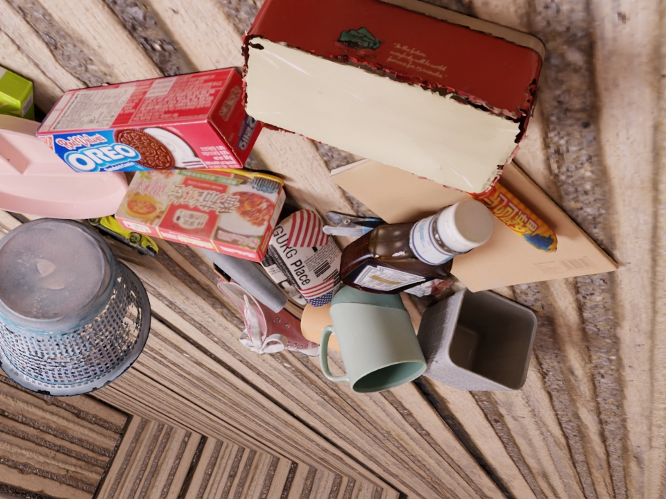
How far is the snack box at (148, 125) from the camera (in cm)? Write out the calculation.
Edge pixels: (46, 144), (252, 117)
Physical span ≈ 17.4 cm
Apparent span = √((252 - 46)² + (144 - 117)²) = 208 px
Focal length ≈ 640 px
Depth = focal length × physical span / apparent span = 640 × 17.4 / 208 = 53.5 cm
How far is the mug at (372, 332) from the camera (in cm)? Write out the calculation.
Edge pixels: (372, 292), (372, 392)
Physical span ≈ 11.0 cm
Apparent span = 392 - 292 = 100 px
Depth = focal length × physical span / apparent span = 640 × 11.0 / 100 = 70.4 cm
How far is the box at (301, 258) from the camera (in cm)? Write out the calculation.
Edge pixels: (308, 209), (308, 304)
Physical span ≈ 10.3 cm
Apparent span = 304 - 209 = 95 px
Depth = focal length × physical span / apparent span = 640 × 10.3 / 95 = 69.4 cm
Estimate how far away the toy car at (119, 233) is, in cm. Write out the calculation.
Edge pixels: (88, 219), (157, 254)
Physical span ≈ 9.7 cm
Apparent span = √((157 - 88)² + (254 - 219)²) = 77 px
Depth = focal length × physical span / apparent span = 640 × 9.7 / 77 = 80.6 cm
